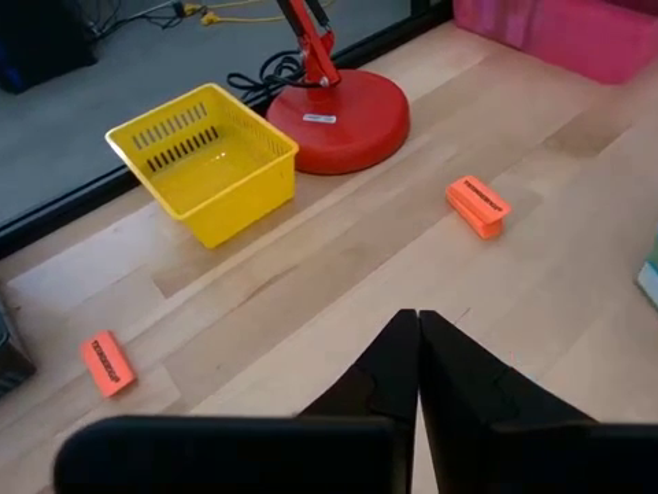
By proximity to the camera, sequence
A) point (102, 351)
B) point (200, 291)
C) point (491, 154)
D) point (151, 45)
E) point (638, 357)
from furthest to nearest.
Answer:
point (151, 45)
point (491, 154)
point (200, 291)
point (102, 351)
point (638, 357)

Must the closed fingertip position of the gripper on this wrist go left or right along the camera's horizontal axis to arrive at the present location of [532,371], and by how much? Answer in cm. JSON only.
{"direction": "right", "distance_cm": 11.3}

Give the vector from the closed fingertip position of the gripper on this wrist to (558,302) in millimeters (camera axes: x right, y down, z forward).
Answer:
(146, 20, 198)

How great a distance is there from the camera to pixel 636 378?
263 mm

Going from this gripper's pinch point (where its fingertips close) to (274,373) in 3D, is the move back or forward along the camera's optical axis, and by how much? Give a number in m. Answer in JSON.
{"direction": "forward", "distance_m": 0.201}

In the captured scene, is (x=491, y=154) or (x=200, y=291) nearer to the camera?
(x=200, y=291)

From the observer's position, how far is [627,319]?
28.9 centimetres

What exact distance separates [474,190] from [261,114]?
0.850ft

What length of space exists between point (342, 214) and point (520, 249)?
0.153m

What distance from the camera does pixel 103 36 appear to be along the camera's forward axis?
2.758 m

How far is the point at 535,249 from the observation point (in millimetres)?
338

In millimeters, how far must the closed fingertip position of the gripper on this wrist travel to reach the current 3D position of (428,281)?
234

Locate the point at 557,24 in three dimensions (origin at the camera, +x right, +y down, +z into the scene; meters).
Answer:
(0.250, -0.244, 0.462)

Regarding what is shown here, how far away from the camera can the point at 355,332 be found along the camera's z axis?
31.8 cm

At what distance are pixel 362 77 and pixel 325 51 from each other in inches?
3.01

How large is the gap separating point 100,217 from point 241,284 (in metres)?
0.172

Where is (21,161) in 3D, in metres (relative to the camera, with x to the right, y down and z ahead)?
(-1.345, -0.376, 2.083)

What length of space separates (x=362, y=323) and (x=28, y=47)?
2737mm

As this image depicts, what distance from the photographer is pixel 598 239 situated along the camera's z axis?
1.094 feet

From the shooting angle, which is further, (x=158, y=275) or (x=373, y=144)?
(x=373, y=144)

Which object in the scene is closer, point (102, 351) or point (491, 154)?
point (102, 351)

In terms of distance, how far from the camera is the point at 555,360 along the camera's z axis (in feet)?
0.918

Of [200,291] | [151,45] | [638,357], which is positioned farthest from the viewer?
[151,45]

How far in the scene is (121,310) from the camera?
363 millimetres

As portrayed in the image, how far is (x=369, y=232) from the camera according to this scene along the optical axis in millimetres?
376

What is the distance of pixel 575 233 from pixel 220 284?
289mm

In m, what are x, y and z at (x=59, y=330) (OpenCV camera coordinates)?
(-0.206, 0.064, 0.361)
